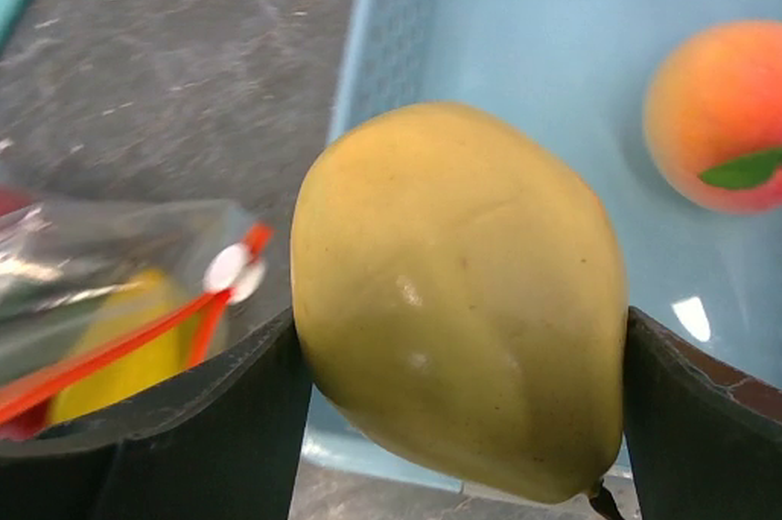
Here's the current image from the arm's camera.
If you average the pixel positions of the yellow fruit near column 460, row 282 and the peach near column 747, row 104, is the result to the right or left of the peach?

Left.

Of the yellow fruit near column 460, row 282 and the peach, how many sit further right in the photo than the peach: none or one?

None.

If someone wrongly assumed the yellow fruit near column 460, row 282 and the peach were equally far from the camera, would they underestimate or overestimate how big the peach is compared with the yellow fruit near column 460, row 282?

Underestimate.

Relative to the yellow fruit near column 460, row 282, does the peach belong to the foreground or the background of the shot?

The background.

